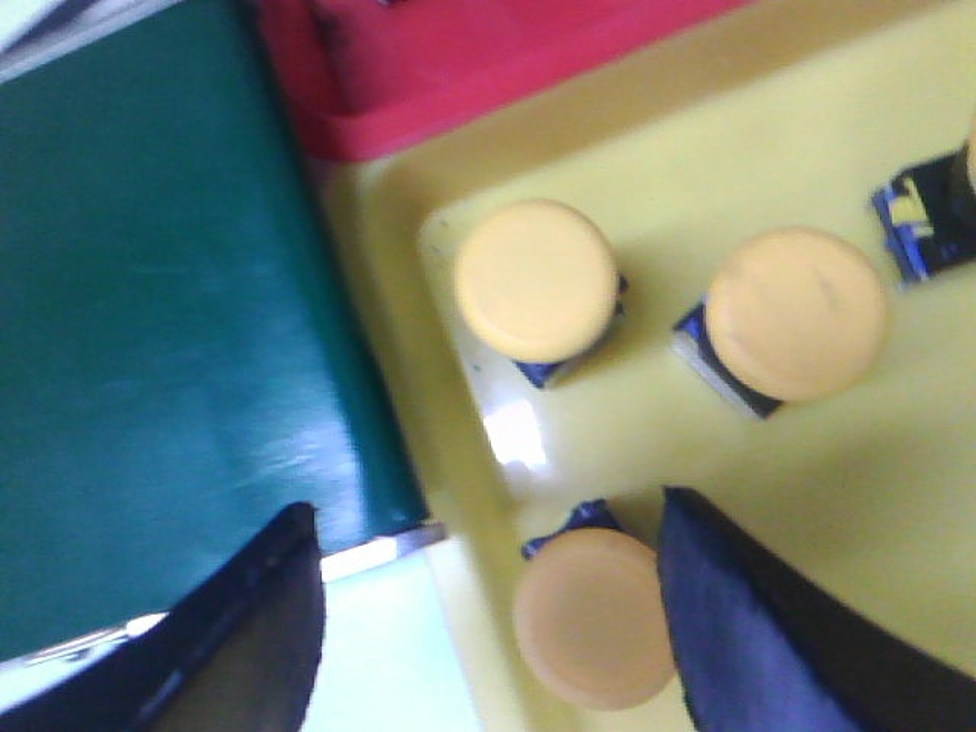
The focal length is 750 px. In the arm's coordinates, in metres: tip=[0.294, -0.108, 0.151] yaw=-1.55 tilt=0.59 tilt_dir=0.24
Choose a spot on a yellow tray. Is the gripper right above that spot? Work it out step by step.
Yellow tray: pixel (767, 118)
Going straight down, the gripper lands at: (539, 539)
Error right in the image: about 0.075 m
Error up in the image: about 0.131 m
Image right, in the arm's axes = (cos(yaw), sin(yaw)) = (cos(-1.55), sin(-1.55)) = (0.021, -1.000)
Image up, in the arm's axes = (-sin(yaw), cos(yaw)) = (1.000, 0.021)
Move = error right * image right + error up * image up = 0.075 * (0.021, -1.000) + 0.131 * (1.000, 0.021) = (0.133, -0.072) m
Goal = tip + move = (0.294, -0.108) + (0.133, -0.072) = (0.427, -0.180) m
Distance to move = sqrt(0.133^2 + (-0.072)^2) = 0.151 m
Lined up (within 0.02 m)? 0.151 >= 0.02, so no
